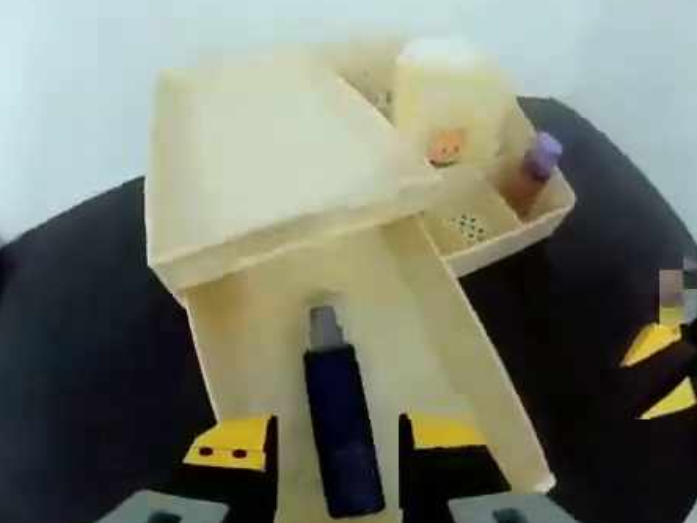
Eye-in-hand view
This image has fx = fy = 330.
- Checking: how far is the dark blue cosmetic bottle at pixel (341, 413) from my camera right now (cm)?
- 15.2 centimeters
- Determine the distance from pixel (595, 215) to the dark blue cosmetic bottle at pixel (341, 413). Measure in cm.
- 42.5 centimeters
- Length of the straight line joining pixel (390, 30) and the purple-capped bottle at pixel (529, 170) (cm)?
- 24.5 centimeters
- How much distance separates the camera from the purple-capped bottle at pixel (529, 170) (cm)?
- 26.7 centimeters
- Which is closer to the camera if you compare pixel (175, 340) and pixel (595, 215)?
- pixel (175, 340)
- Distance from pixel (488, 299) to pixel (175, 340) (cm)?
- 27.9 centimeters
